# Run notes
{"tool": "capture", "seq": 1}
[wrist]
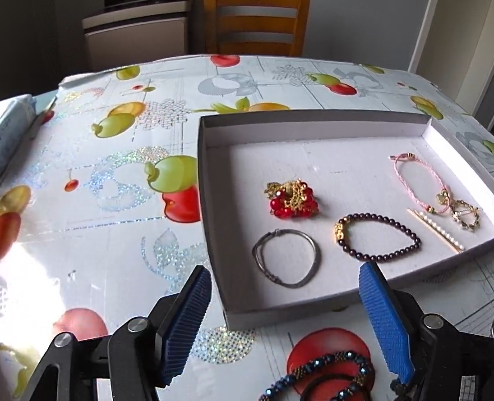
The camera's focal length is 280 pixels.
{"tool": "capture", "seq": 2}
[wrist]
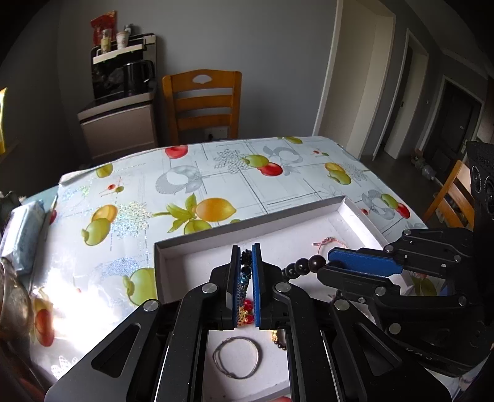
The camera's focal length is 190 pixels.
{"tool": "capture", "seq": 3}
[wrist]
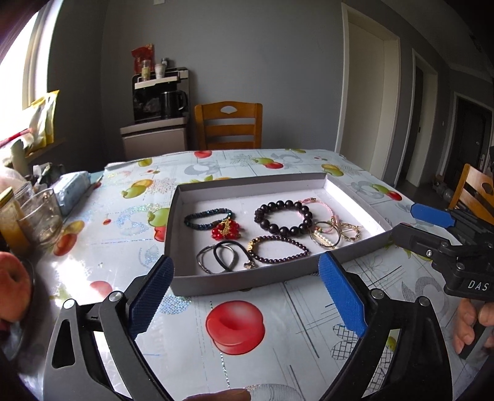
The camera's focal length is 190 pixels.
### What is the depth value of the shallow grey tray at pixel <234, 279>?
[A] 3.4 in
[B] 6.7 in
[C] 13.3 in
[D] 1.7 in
[B]

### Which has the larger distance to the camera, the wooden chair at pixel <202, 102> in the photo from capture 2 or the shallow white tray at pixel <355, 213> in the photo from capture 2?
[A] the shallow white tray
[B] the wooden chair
[B]

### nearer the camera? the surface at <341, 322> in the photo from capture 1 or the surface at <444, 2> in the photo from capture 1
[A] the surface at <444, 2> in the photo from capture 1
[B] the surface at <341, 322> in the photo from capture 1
[B]

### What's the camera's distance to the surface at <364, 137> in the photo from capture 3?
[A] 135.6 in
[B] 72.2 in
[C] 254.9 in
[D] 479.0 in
[B]

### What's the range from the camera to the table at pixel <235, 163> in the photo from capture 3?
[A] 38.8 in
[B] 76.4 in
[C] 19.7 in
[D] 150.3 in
[C]

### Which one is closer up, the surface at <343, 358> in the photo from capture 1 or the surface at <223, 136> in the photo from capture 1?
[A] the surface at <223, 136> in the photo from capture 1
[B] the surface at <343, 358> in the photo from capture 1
[B]

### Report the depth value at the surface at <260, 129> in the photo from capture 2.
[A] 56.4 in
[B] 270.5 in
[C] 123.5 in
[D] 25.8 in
[A]

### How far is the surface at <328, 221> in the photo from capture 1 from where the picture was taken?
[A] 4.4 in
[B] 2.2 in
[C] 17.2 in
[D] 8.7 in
[D]

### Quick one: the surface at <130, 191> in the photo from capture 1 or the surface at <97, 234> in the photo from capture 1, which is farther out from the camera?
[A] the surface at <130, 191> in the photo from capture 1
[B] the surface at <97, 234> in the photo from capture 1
[A]

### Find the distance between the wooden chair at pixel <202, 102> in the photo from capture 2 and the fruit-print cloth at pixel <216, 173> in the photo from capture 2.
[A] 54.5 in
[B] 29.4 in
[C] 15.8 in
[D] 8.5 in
[B]

